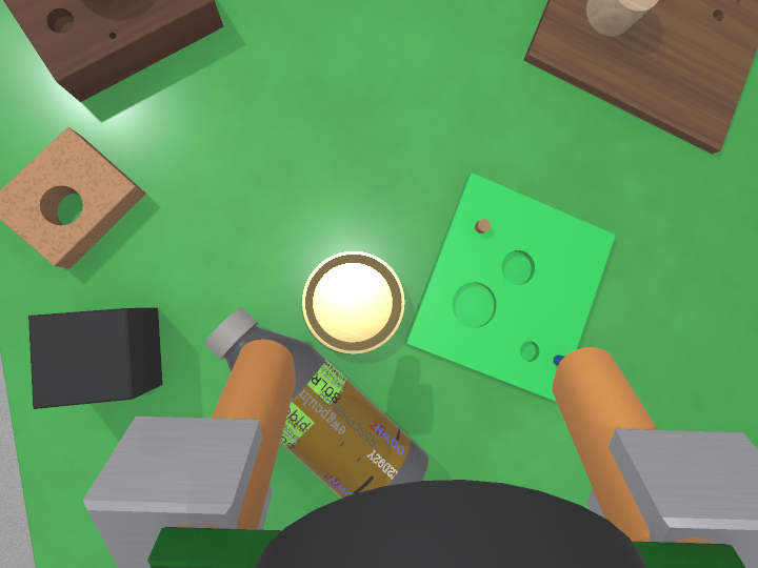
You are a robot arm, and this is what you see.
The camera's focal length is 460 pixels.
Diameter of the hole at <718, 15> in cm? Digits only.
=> 1
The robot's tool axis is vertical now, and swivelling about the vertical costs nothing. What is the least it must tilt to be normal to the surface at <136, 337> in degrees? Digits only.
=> 90
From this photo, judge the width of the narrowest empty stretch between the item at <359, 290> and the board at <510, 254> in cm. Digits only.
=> 1
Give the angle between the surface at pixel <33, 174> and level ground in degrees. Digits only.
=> 0
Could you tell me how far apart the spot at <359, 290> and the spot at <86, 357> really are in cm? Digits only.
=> 16
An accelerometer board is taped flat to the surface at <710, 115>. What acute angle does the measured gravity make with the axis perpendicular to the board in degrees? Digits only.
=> 0
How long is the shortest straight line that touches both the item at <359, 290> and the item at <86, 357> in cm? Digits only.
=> 9
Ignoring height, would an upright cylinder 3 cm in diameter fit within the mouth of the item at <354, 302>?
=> yep
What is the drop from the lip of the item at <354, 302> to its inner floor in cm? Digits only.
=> 1
